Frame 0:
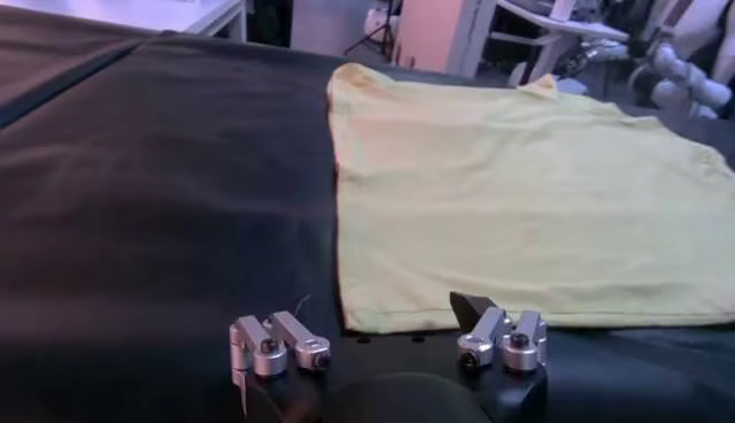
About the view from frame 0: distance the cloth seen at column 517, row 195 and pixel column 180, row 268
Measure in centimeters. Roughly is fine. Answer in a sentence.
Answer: The cloth seen at column 517, row 195 and pixel column 180, row 268 sit about 31 centimeters from each other.
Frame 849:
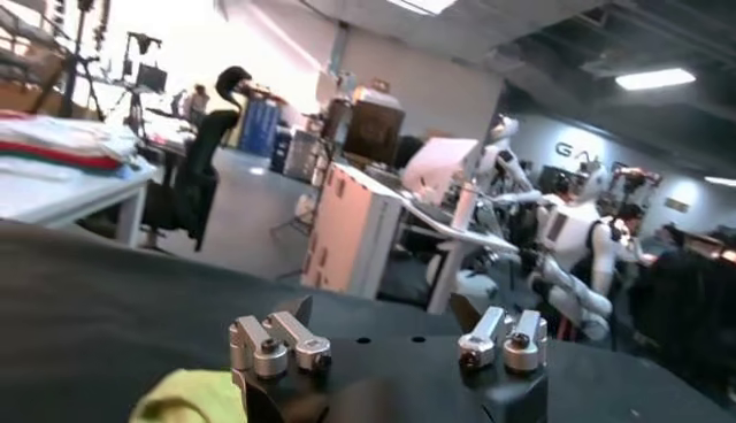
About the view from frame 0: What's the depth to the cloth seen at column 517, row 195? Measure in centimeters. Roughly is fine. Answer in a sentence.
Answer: The cloth seen at column 517, row 195 appears at a camera distance of 38 centimeters.
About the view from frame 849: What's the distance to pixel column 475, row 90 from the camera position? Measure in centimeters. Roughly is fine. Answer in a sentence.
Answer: The distance from the camera to pixel column 475, row 90 is 790 centimeters.
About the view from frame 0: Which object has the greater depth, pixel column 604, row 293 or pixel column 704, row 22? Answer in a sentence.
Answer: Of pixel column 604, row 293 and pixel column 704, row 22, the more remote from the camera is pixel column 704, row 22.
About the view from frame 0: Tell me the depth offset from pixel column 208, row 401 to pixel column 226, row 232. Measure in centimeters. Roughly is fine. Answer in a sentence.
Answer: Relative to the camera, pixel column 226, row 232 is deeper than pixel column 208, row 401 by 9 centimeters.
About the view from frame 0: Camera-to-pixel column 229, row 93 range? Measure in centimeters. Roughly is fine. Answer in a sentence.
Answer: The camera's distance to pixel column 229, row 93 comes out to 47 centimeters.
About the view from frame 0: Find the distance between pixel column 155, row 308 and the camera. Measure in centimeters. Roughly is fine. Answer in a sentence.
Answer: The camera's distance to pixel column 155, row 308 comes out to 22 centimeters.
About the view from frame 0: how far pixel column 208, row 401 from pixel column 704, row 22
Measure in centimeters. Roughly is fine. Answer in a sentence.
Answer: The real-world distance between pixel column 208, row 401 and pixel column 704, row 22 is approximately 230 centimeters.
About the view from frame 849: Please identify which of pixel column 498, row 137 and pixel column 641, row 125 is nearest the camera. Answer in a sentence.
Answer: Of pixel column 498, row 137 and pixel column 641, row 125, nearest the camera position is pixel column 498, row 137.
